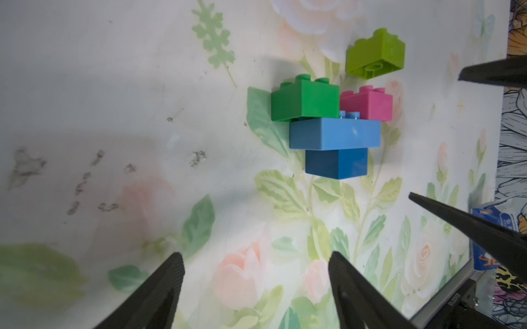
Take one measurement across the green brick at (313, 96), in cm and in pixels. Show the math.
Physical size ≈ 4.5 cm
Edge pixels: (270, 99), (339, 95)
Size in pixels = √((339 - 270)² + (99 - 95)²) = 69 px
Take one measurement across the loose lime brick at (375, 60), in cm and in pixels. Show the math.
Physical size ≈ 3.5 cm
Edge pixels: (369, 38), (380, 75)
Size in pixels = √((380 - 369)² + (75 - 38)²) = 39 px
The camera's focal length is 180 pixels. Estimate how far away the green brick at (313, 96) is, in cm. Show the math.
Depth = focal length · physical size / size in pixels = 180 · 4.5 / 69 = 11.7 cm
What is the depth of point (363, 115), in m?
0.141
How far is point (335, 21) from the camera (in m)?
0.158
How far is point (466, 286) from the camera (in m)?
0.337
